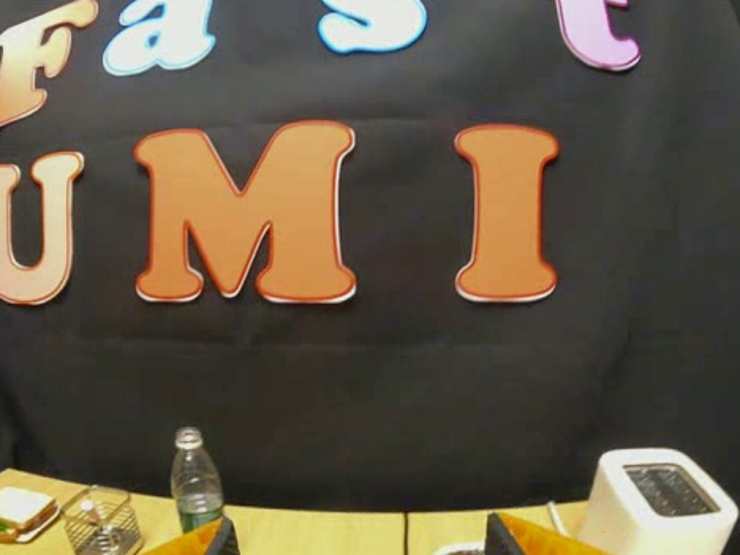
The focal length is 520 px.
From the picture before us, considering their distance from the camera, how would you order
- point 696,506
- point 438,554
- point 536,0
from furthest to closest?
point 536,0 → point 438,554 → point 696,506

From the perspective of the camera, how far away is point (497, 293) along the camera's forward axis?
0.709 m

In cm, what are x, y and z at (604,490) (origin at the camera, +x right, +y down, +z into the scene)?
(27.0, 27.0, 47.7)

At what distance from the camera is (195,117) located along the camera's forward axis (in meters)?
0.718

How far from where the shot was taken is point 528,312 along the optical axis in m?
0.708

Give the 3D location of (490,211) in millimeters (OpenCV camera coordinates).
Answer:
(175, -110, 709)

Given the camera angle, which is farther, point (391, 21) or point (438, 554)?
point (391, 21)

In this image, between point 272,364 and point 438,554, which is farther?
point 272,364

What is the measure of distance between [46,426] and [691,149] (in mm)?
1259

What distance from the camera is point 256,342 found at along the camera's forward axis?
72.3 centimetres

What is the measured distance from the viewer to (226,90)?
2.354 feet

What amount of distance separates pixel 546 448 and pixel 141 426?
2.148 ft

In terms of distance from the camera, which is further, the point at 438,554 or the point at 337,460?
the point at 337,460

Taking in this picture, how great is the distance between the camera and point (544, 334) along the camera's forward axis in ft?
2.322

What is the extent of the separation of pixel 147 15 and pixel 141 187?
37.8 cm

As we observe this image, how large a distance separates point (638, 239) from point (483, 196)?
26.1 centimetres

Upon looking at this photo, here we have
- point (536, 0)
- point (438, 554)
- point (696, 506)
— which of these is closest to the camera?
point (696, 506)

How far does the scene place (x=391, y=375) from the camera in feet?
2.347

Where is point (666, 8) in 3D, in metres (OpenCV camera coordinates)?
(0.566, -0.589, 0.697)

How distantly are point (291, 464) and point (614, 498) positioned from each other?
0.483 m

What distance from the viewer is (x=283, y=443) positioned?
28.52 inches

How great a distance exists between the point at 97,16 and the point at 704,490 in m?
1.218

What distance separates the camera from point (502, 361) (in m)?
0.710
